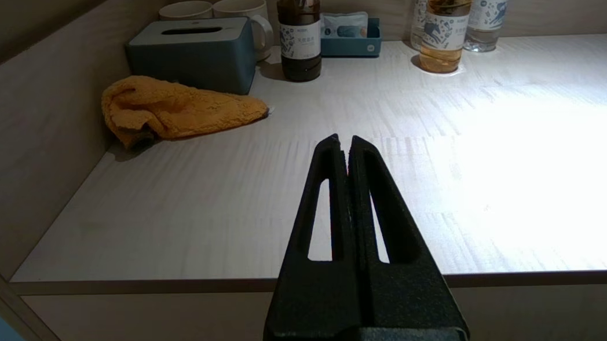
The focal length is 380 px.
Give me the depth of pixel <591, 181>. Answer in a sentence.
It's 38.2 centimeters away.
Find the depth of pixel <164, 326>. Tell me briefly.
36.4 centimeters or so.
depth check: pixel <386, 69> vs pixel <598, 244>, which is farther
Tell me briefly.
Pixel <386, 69>.
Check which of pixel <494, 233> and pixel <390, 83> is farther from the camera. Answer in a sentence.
Pixel <390, 83>, it's more distant.
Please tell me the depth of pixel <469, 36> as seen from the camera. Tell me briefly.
Approximately 64.6 centimeters.
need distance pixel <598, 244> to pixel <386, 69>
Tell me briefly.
Estimated: 39.4 centimeters.
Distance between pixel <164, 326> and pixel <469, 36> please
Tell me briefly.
About 63.8 centimeters, straight-line.
